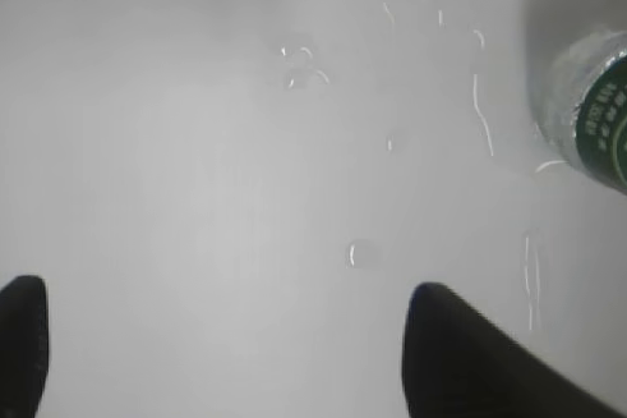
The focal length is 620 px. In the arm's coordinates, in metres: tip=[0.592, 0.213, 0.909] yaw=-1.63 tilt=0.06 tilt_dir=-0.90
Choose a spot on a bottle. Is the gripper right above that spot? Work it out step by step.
Bottle: pixel (584, 96)
Where the gripper would land: (217, 125)
Error right in the image ≈ 0.124 m
Error up in the image ≈ 0.018 m
Image right, in the arm's axes = (cos(yaw), sin(yaw)) = (cos(-1.63), sin(-1.63)) = (-0.059, -0.998)
Image up, in the arm's axes = (-sin(yaw), cos(yaw)) = (0.998, -0.059)
Move = error right · image right + error up · image up = 0.124 · (-0.059, -0.998) + 0.018 · (0.998, -0.059) = (0.011, -0.125) m
Goal = tip + move = (0.592, 0.213) + (0.011, -0.125) = (0.603, 0.088) m
Distance to move = √(0.011² + (-0.125)²) = 0.125 m
Lined up (within 0.02 m)? 0.125 ≥ 0.02, so no
